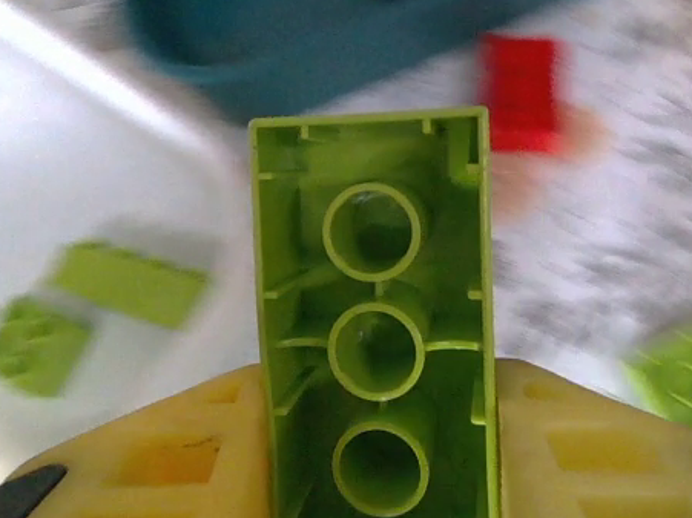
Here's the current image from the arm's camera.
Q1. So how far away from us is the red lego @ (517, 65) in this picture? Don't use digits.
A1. twenty-five centimetres

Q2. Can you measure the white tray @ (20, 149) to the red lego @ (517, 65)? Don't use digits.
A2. twenty-five centimetres

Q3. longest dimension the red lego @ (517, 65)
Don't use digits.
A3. five centimetres

